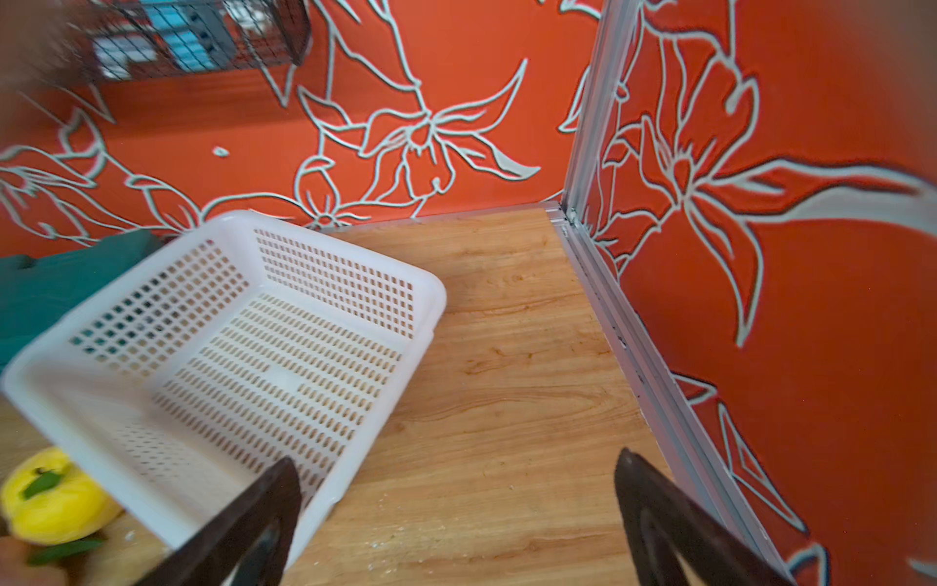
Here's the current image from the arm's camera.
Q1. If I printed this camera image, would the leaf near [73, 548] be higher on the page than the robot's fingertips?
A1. No.

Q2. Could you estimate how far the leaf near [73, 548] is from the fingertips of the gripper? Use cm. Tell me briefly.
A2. 42.2 cm from the fingertips.

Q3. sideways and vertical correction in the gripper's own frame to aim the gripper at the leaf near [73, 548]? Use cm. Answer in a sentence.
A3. The gripper should go 33.9 cm left and 23.2 cm down.

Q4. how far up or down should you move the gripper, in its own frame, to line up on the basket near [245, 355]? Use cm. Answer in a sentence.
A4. It's 16.7 cm down in the gripper's frame.

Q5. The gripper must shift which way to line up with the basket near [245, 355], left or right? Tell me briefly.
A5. Left, as far as I can tell.

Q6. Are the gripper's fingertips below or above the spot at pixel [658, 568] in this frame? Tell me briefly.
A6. The gripper's fingertips appear above the spot at pixel [658, 568] in the frame.

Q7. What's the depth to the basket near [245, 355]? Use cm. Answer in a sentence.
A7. Its depth is about 41.1 cm.

